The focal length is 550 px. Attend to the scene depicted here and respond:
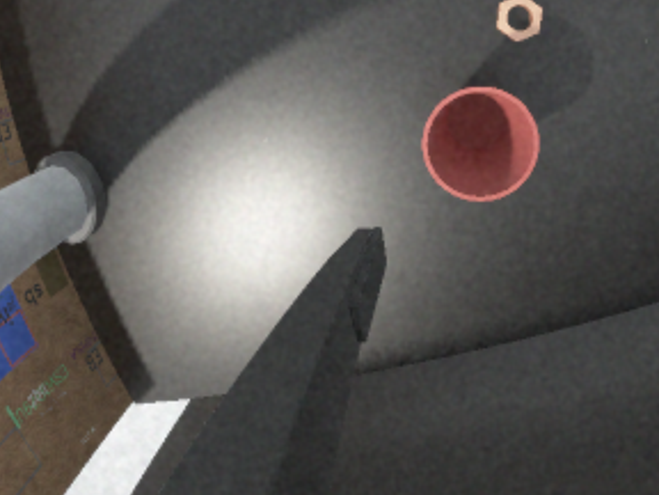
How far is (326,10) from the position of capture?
40.7 centimetres

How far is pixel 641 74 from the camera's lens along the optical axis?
36.7 cm

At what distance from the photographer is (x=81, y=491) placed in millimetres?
2059

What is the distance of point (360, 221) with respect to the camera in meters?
0.467

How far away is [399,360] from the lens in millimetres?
512

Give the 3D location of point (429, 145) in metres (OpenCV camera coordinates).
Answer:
(0.062, -0.064, 0.336)

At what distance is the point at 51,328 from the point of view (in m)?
0.555

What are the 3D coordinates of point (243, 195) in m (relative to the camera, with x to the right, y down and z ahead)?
(-0.077, -0.044, 0.483)

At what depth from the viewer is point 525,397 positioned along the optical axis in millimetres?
506

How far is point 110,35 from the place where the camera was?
1.501ft

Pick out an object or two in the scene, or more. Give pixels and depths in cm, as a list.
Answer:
- cup (481, 143): 41.5 cm
- nut (532, 12): 35.6 cm
